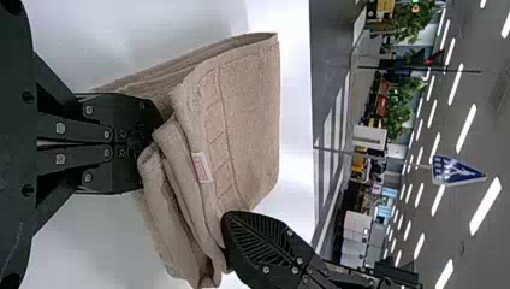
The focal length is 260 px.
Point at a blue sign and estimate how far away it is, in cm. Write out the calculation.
Position in the image: (452, 172)
Endpoints: (432, 170), (480, 170)
Span in pixels = 480 - 432 = 48 px
Physical span ≈ 49.6 cm
Distance from the camera = focal length · physical span / span in pixels = 260 · 49.6 / 48 = 268.7 cm
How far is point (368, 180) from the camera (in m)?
8.73
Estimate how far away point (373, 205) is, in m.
8.66
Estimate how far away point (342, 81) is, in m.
5.46
